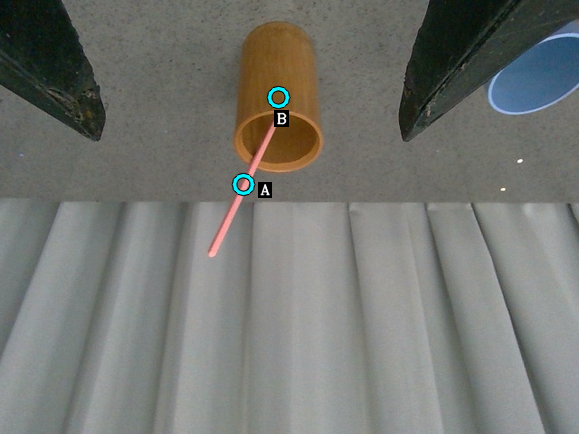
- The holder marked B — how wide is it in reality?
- It measures about 7.1 cm.
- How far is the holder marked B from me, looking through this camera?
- Estimated at 30.0 cm.
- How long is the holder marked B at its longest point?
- Probably 14.6 cm.
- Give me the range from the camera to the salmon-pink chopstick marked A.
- Its depth is about 33.6 cm.
